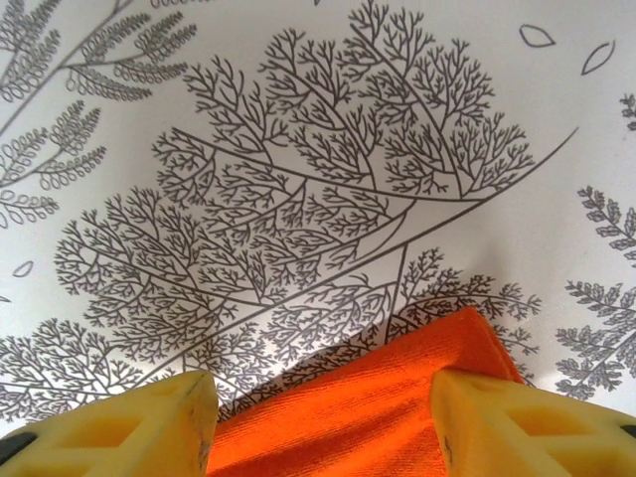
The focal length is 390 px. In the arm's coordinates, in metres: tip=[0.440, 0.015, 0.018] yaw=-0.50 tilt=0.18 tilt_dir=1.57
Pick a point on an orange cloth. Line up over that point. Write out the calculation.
Orange cloth: at (359, 421)
Going straight down, the gripper lands at: (325, 386)
Error right in the picture ~ 0.008 m
Error up in the picture ~ -0.010 m
Picture right, in the arm's axes = (cos(yaw), sin(yaw)) = (cos(-0.50), sin(-0.50)) = (0.878, -0.479)
Picture up, in the arm's axes = (-sin(yaw), cos(yaw)) = (0.479, 0.878)
Move = error right * picture right + error up * picture up = 0.008 * (0.878, -0.479) + (-0.010) * (0.479, 0.878) = (0.002, -0.013) m
Goal = tip + move = (0.440, 0.015) + (0.002, -0.013) = (0.442, 0.002) m
Distance to move = sqrt(0.002**2 + (-0.013)**2) = 0.013 m
Lined up before moving (within 0.02 m)? 0.013 < 0.02, so yes
